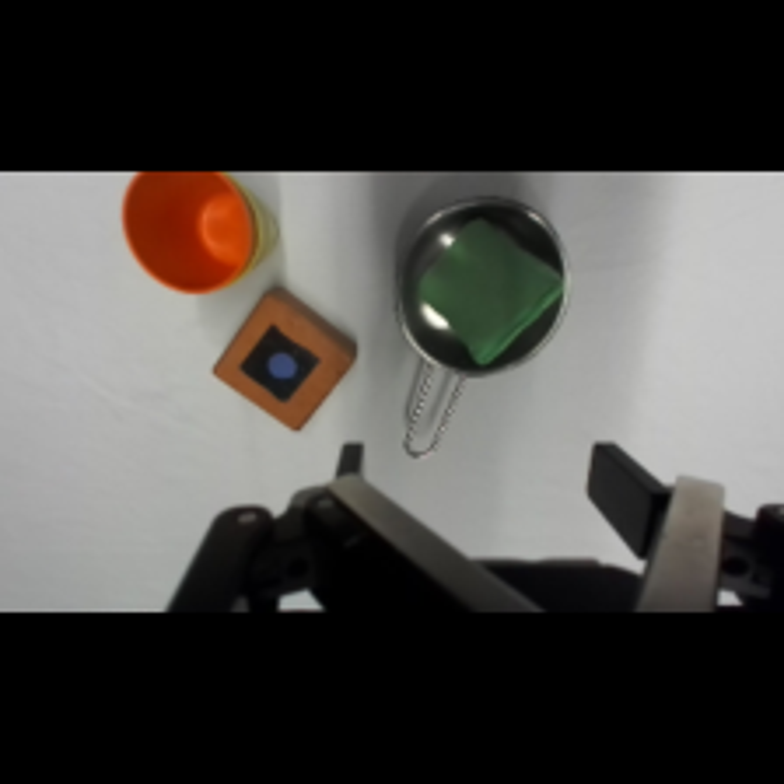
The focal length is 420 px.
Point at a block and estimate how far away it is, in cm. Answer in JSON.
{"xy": [288, 362], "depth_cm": 35.9}
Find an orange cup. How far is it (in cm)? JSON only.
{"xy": [197, 232], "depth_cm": 34.4}
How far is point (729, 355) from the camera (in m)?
0.39
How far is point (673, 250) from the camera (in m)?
0.36
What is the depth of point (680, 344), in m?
0.39
